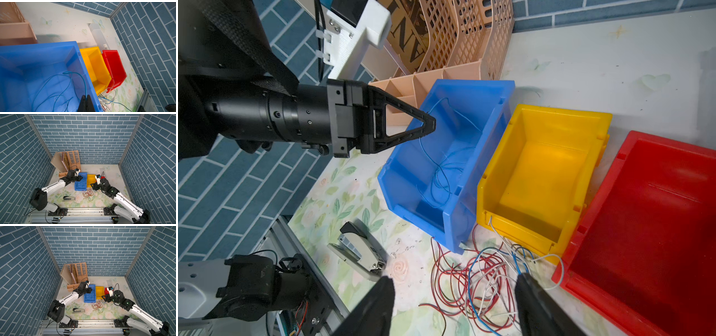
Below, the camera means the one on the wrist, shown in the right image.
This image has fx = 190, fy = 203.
Q: lateral offset of the yellow bin near (561,111) from the end effector's fingertips. 0.152 m to the right
how far away is the yellow bin near (561,111) from the camera in this shot roughly 0.259 m
